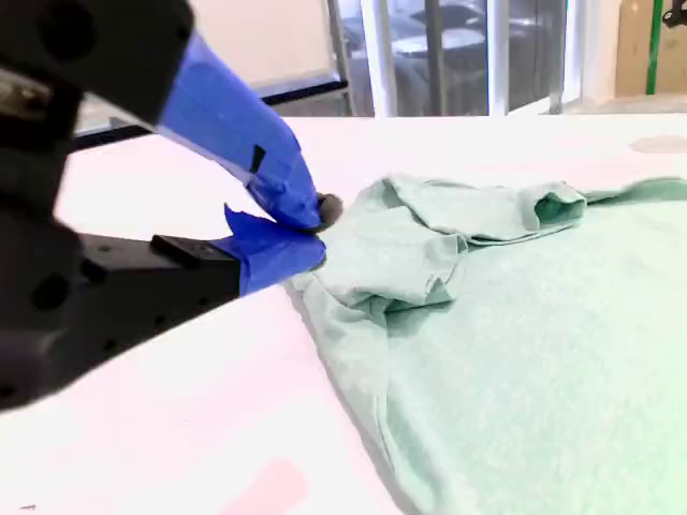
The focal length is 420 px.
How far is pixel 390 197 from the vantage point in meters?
0.266

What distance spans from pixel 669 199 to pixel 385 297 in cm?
15.9

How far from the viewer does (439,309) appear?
0.492 feet

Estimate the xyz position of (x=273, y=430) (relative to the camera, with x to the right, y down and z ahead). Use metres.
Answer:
(-0.020, 0.045, 0.113)

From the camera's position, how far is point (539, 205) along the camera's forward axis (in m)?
0.211

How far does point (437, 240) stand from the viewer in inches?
7.62

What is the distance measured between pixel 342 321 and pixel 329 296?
17 millimetres

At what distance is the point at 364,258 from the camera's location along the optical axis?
0.194 m

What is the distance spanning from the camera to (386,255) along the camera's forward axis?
0.193m

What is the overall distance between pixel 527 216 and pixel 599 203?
43 mm

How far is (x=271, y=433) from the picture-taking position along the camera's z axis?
112 millimetres

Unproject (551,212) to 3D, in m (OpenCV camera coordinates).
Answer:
(0.100, -0.025, 0.207)

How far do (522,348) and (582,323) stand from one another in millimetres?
23

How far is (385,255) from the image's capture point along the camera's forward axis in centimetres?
19.3

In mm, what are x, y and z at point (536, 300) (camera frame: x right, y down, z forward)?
(66, 13, 146)

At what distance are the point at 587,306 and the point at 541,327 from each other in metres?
0.021

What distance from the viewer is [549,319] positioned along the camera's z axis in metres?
0.136
